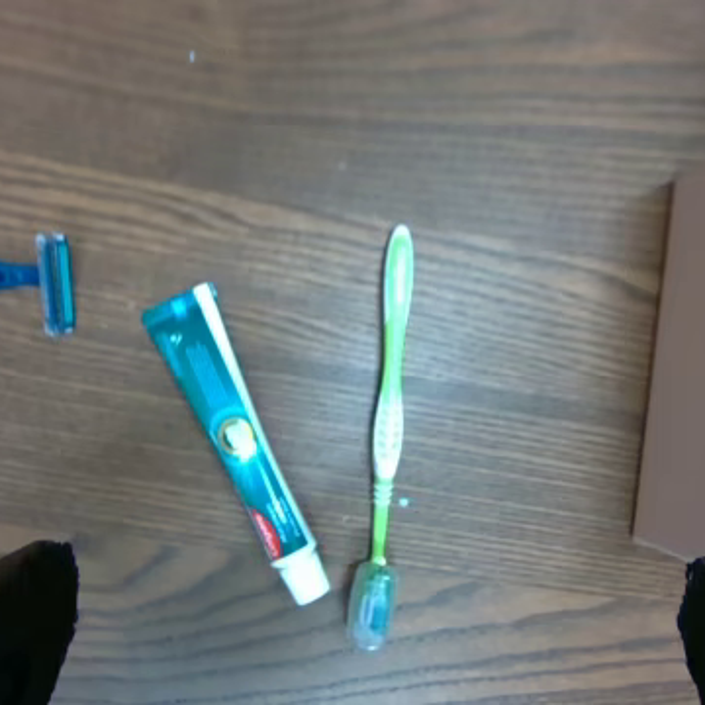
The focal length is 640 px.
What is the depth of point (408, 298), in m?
0.301
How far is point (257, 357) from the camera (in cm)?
29.2
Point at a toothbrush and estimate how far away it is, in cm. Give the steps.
Position in the image: (371, 604)
Edge pixels: (367, 649), (410, 232)
Size in the image = sqrt((410 - 367)^2 + (649 - 232)^2) = 419 px
True size: about 19.2 cm
Depth = focal length * true size / size in the image = 640 * 19.2 / 419 = 29.3 cm
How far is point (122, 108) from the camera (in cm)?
29.2
